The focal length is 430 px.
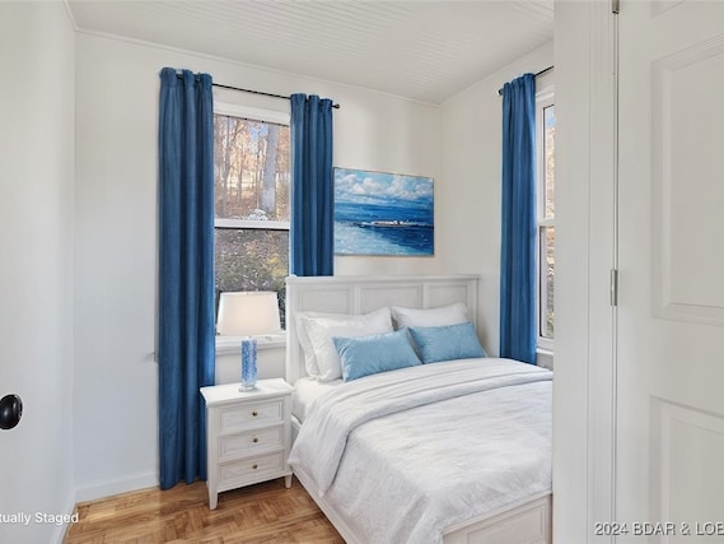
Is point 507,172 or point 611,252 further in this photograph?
point 507,172

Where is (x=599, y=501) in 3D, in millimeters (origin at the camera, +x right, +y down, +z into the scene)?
(605, 582, 1083)

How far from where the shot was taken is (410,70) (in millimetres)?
3096

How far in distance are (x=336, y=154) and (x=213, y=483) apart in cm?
233

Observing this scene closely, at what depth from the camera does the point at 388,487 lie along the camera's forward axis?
1.58 meters

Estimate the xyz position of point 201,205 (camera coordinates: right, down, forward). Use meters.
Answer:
(-1.03, -0.43, 2.78)

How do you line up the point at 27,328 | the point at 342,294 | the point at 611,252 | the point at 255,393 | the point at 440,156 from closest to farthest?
the point at 611,252
the point at 27,328
the point at 255,393
the point at 342,294
the point at 440,156

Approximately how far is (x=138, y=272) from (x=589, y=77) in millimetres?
2579

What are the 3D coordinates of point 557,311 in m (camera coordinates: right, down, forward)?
(0.55, 0.11, 1.21)

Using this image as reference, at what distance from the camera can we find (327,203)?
3.16 m

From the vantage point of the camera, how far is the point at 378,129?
3457 mm

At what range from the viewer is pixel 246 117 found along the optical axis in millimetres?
3079

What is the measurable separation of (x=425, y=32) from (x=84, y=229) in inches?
92.3

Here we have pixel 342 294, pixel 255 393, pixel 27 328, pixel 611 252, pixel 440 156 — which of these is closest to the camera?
pixel 611 252

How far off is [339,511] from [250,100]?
2608 millimetres

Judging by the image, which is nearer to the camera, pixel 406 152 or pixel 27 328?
pixel 27 328

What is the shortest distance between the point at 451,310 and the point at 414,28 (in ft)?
6.20

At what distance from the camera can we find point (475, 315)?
11.0 ft

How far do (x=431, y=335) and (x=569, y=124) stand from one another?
1943mm

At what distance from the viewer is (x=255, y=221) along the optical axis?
10.2ft

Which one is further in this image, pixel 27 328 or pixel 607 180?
pixel 27 328

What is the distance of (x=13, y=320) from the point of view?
1.46 m

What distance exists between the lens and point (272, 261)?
124 inches
